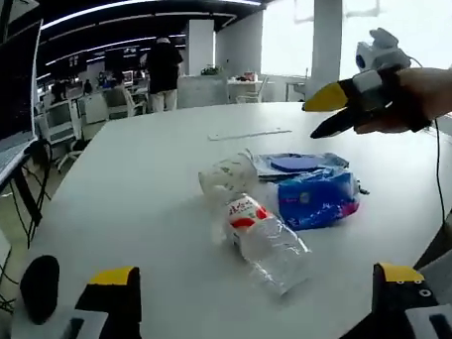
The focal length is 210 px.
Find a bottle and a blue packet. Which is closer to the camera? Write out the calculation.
Bottle: pixel (277, 255), depth ≈ 20.3 cm
Blue packet: pixel (319, 197), depth ≈ 31.8 cm
Comparison: 20.3 < 31.8
Closer: bottle
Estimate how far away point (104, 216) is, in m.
0.285
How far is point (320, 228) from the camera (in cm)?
29.6
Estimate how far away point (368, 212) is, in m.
0.329
